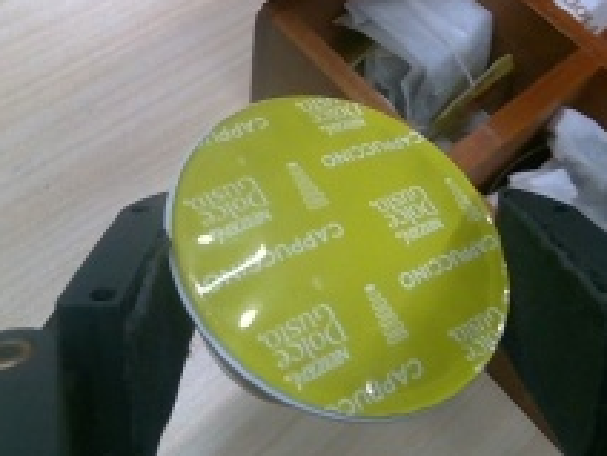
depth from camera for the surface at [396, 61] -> around 17.0 centimetres
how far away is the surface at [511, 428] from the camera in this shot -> around 17.7 centimetres
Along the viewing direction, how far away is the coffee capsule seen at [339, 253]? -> around 8.3 centimetres
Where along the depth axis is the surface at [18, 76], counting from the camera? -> around 20.4 centimetres
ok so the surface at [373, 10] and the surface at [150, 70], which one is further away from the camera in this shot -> the surface at [150, 70]
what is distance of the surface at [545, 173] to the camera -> around 16.1 centimetres
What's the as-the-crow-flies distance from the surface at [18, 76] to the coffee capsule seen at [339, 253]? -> around 16.7 centimetres
